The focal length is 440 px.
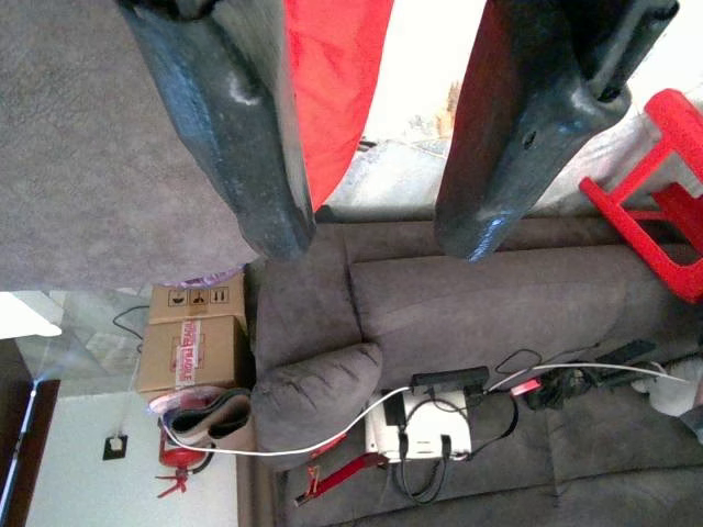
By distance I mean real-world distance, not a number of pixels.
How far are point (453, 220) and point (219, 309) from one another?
1.120 m

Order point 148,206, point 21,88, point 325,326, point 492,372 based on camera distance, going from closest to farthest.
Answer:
1. point 21,88
2. point 148,206
3. point 325,326
4. point 492,372

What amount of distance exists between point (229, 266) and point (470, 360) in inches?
31.74

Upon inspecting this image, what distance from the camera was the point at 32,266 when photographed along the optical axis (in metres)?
0.371

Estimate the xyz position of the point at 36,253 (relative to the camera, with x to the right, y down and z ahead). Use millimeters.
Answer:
(-264, -8, 360)

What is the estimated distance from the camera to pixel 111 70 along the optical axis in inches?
11.82

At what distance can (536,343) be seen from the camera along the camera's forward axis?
3.592ft

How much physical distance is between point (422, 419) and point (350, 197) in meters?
0.645

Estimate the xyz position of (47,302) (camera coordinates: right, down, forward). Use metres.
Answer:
(-0.614, 0.079, 0.868)

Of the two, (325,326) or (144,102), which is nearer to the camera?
(144,102)

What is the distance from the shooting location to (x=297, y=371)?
0.866m

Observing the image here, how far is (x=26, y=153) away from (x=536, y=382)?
1.357 meters

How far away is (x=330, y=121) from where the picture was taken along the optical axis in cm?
37.4

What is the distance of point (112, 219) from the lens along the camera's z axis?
349mm

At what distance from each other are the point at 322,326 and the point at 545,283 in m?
0.562

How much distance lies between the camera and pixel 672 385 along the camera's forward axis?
1304 mm

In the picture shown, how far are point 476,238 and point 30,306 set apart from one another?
0.971m

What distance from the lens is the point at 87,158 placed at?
1.038 feet

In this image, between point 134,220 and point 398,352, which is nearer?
point 134,220

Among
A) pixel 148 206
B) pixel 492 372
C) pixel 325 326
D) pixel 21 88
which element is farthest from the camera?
pixel 492 372

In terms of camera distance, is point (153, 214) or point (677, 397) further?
point (677, 397)

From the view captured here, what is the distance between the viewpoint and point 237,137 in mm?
59

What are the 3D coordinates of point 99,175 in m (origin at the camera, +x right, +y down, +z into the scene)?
(-0.191, -0.066, 0.324)
